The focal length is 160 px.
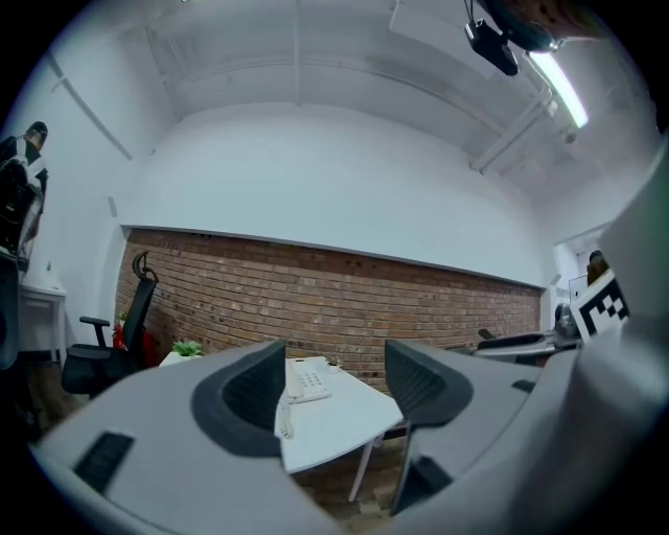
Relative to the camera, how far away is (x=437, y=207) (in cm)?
112.7

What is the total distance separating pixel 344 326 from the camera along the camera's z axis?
0.98 m

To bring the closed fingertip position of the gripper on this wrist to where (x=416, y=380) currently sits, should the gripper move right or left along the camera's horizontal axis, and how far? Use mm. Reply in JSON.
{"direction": "right", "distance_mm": 30}

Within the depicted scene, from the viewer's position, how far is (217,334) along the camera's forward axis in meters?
0.86

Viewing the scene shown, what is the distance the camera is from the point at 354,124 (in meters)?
1.23

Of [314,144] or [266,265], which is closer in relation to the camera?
[266,265]

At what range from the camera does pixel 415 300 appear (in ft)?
3.54

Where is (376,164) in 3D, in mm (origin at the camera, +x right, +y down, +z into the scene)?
(332, -833, 1135)

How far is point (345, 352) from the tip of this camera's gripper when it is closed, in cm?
97.6

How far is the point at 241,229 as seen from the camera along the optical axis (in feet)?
2.94

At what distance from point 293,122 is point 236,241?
4.035 feet

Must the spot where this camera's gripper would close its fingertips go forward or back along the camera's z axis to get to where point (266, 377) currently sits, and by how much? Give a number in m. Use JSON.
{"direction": "back", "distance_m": 0.044}

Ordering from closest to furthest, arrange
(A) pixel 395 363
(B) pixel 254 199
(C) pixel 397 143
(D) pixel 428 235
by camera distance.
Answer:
(A) pixel 395 363
(B) pixel 254 199
(D) pixel 428 235
(C) pixel 397 143

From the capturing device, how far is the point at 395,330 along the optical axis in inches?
39.85

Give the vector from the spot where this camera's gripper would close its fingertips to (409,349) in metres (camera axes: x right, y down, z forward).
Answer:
(0.032, -0.008, -0.034)

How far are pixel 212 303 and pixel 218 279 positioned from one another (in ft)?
0.56

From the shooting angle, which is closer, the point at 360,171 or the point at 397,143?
the point at 360,171

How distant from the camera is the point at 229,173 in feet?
3.18

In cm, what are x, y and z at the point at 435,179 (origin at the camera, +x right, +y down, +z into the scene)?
(91.4, -80.6, 120.4)

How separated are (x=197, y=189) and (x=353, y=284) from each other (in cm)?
140.4

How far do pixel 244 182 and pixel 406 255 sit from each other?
1.25 meters

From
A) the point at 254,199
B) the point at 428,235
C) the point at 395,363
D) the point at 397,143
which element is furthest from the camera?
the point at 397,143

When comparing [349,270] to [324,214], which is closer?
[324,214]

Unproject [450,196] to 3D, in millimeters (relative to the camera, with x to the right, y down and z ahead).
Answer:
(1034, -633, 1183)

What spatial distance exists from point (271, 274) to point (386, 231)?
81.4cm

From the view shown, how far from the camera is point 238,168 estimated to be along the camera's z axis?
3.242 feet

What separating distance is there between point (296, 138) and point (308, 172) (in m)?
0.45
